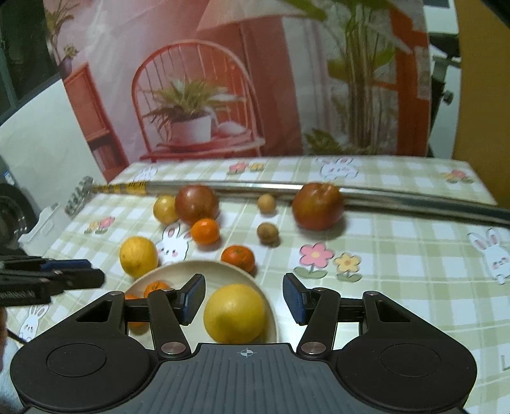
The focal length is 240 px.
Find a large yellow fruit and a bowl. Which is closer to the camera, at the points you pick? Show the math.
Large yellow fruit: at (234, 312), depth ≈ 19.1 cm
Bowl: at (218, 273), depth ≈ 26.8 cm
Comparison: 19.1 < 26.8
Closer to the camera: large yellow fruit
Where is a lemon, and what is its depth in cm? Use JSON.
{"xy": [139, 253], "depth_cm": 28.6}
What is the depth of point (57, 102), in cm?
90.1
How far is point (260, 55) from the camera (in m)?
0.516
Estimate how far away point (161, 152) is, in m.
0.802
